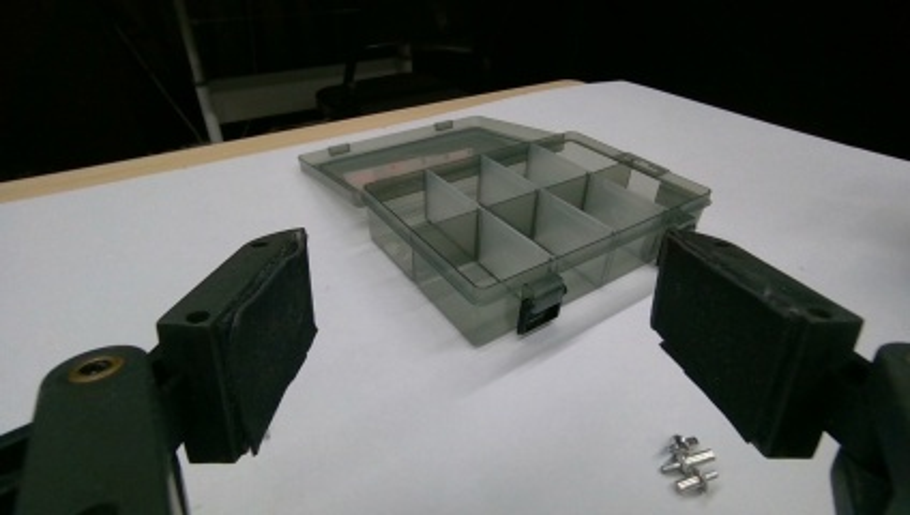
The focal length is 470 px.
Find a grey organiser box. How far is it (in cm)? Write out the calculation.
Pixel: (522, 213)
Edges: (382, 250), (689, 181)
Apparent size = √((689 - 382)² + (250 - 181)²) = 315 px
Real size ≈ 21.9 cm
Depth = focal length × real size / apparent size = 470 × 21.9 / 315 = 32.7 cm
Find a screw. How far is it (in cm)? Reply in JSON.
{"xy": [694, 486], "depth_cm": 18.6}
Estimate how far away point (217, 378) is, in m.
0.07
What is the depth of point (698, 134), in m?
0.51
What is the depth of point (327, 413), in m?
0.21
